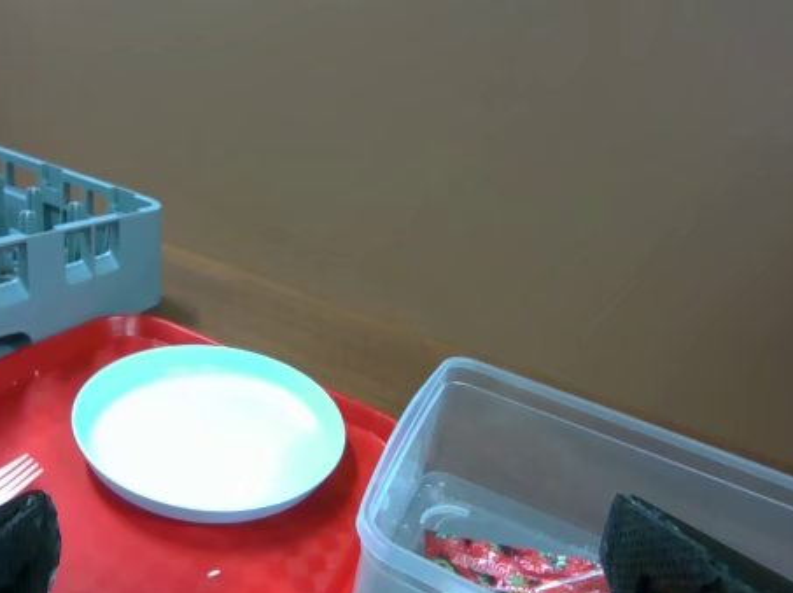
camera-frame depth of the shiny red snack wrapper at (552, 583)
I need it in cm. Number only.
32.0
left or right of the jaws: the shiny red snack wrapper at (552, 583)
right
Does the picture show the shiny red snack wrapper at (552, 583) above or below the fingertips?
below
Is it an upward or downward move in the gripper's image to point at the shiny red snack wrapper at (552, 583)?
down
